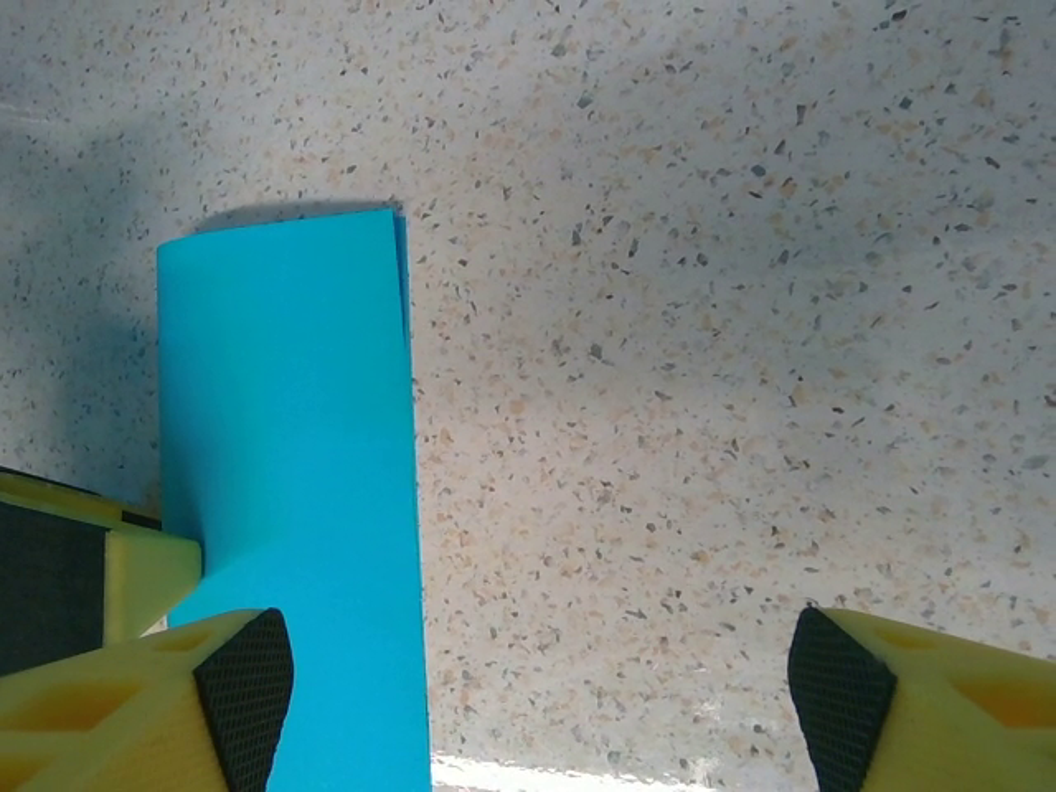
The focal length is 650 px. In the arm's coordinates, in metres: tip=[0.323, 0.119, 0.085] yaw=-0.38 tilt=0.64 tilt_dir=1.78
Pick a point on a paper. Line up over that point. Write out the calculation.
Paper: at (289, 497)
Going straight down, the gripper lands at: (656, 555)
Offset right in the image ≈ -0.117 m
Offset up in the image ≈ 0.013 m
Image right, in the arm's axes = (cos(yaw), sin(yaw)) = (cos(-0.38), sin(-0.38)) = (0.929, -0.371)
Image up, in the arm's axes = (-sin(yaw), cos(yaw)) = (0.371, 0.929)
Move = offset right × image right + offset up × image up = -0.117 × (0.929, -0.371) + 0.013 × (0.371, 0.929) = (-0.104, 0.055) m
New position = tip + move = (0.323, 0.119) + (-0.104, 0.055) = (0.219, 0.174) m
Distance to move = √((-0.104)² + 0.055²) = 0.118 m
Lined up before the move (within 0.02 m)? 0.118 ≥ 0.02, so no
